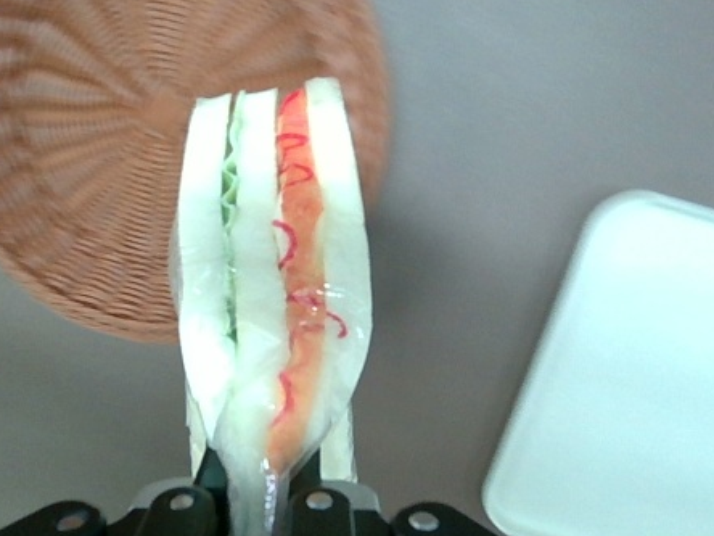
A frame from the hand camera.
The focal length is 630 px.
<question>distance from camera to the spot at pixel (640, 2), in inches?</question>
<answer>15.1 in</answer>
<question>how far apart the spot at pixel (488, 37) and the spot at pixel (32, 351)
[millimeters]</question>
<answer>407 mm</answer>
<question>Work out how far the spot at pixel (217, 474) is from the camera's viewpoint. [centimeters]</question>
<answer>12.9 cm</answer>
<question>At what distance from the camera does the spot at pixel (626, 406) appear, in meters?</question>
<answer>0.450 m</answer>
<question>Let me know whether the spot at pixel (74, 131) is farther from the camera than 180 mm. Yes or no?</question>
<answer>yes</answer>
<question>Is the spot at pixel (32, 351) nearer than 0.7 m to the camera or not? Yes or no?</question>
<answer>yes</answer>
